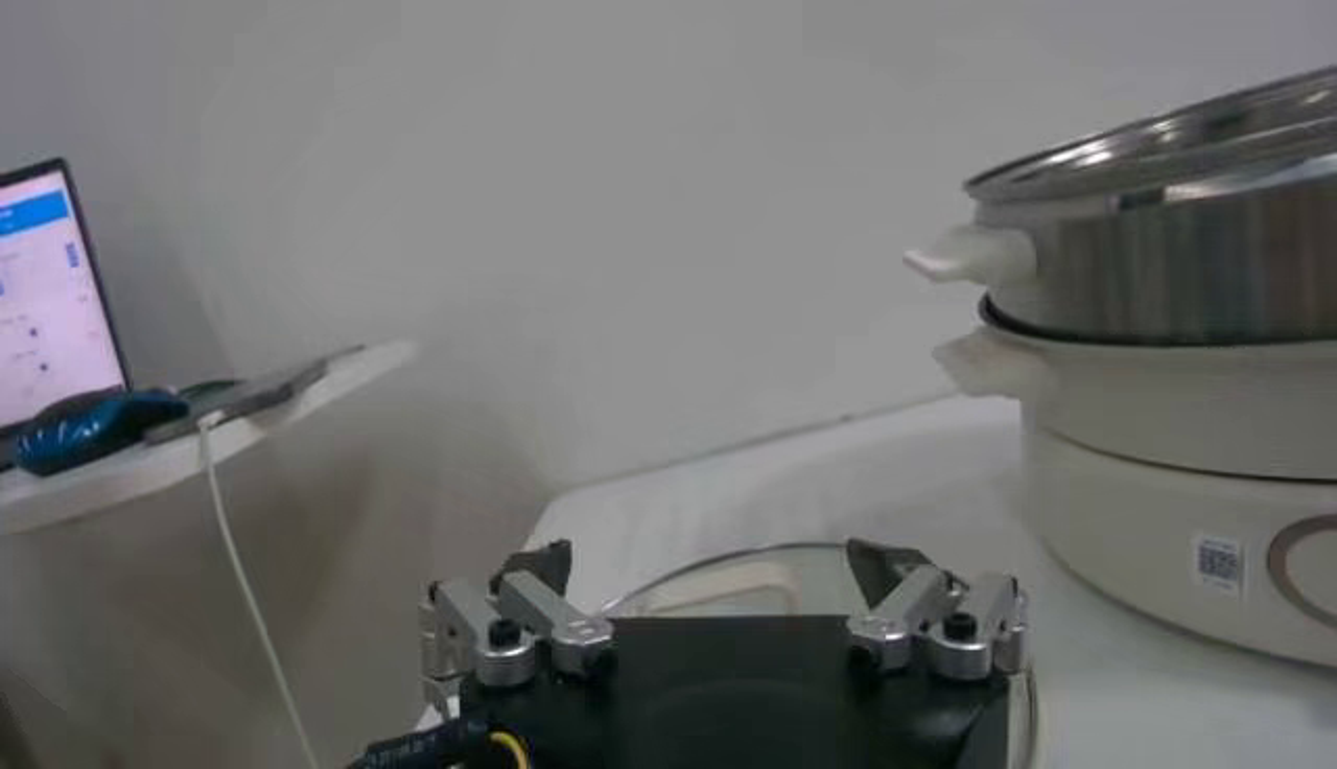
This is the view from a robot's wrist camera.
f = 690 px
Estimate the distance between the camera and the small printed label.
Options: 35.5 inches | 11.1 inches | 6.2 inches | 19.9 inches

11.1 inches

Please report the distance between the lens and the small cream side handle at <982, 255>.
Options: 25.0 inches | 12.8 inches

12.8 inches

Please give distance of the small printed label at <1218, 554> from the small cream side handle at <982, 255>.
Options: 3.4 inches | 11.8 inches | 22.2 inches | 6.3 inches

6.3 inches

